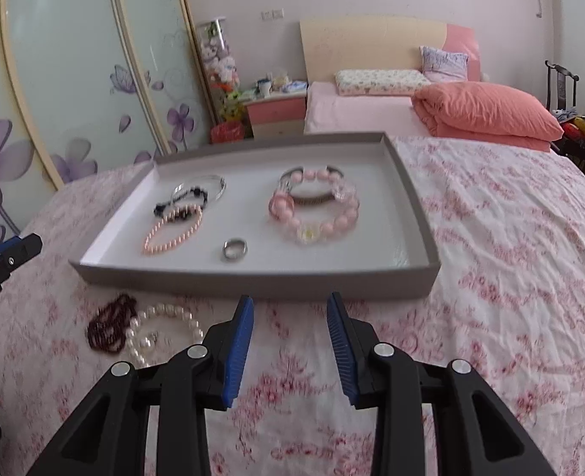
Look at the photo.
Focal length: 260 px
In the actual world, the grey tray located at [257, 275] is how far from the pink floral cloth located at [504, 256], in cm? My estimate is 20.1 cm.
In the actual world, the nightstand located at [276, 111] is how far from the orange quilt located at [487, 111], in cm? My estimate is 142.0 cm.
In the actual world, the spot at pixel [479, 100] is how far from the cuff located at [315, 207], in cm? My estimate is 105.0 cm.
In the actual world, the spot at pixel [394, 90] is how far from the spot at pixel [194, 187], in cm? My estimate is 159.3 cm.
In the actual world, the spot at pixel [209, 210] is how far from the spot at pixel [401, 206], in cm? My estimate is 19.2 cm.
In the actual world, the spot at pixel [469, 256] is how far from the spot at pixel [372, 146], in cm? My estimate is 17.5 cm.
